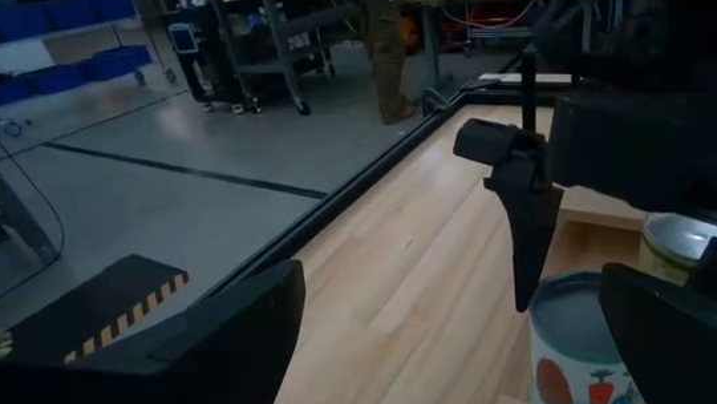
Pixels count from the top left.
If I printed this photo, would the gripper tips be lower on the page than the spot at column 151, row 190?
Yes.

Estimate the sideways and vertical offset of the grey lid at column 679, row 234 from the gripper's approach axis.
13.9 cm right / 4.2 cm down.

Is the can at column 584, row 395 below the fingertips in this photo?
Yes.

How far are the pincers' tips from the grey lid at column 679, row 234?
About 19.7 cm.

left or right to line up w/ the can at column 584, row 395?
Right.

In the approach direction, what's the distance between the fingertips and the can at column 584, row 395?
About 7.5 cm.

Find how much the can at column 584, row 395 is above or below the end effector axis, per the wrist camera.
10.5 cm down.

